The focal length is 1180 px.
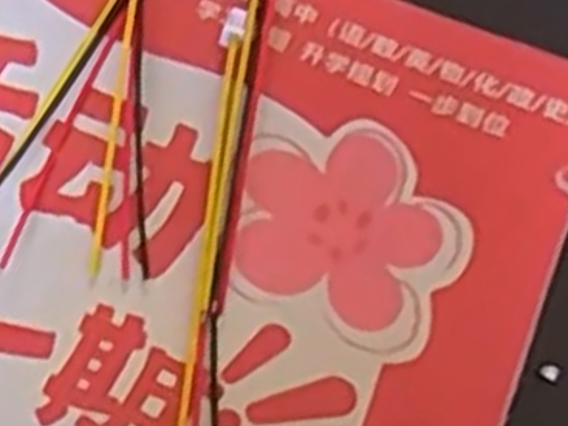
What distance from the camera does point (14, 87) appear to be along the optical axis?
17.0 cm

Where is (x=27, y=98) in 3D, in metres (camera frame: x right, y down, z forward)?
(-0.037, -0.017, 0.170)

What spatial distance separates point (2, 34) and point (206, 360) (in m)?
0.058

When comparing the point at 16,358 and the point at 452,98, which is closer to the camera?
the point at 16,358

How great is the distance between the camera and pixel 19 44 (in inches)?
6.78

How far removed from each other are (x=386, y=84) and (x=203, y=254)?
0.040 meters

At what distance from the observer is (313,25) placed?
0.181 metres

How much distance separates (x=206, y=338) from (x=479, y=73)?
0.059 m

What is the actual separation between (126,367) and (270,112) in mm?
45

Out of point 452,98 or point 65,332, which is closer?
point 65,332

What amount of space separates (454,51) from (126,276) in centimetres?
6.1

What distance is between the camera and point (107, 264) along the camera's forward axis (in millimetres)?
160

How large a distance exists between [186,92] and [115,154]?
0.048ft

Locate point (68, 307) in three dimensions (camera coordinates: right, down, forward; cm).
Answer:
(-2.9, 1.3, 15.7)

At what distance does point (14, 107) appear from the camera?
170 millimetres

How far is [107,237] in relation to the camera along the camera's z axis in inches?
6.40

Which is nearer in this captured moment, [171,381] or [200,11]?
[171,381]

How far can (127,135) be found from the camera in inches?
6.69

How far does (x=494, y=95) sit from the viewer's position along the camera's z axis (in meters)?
0.178

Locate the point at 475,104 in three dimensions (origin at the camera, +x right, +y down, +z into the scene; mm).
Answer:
(28, -16, 178)

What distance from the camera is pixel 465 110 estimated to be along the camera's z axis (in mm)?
177
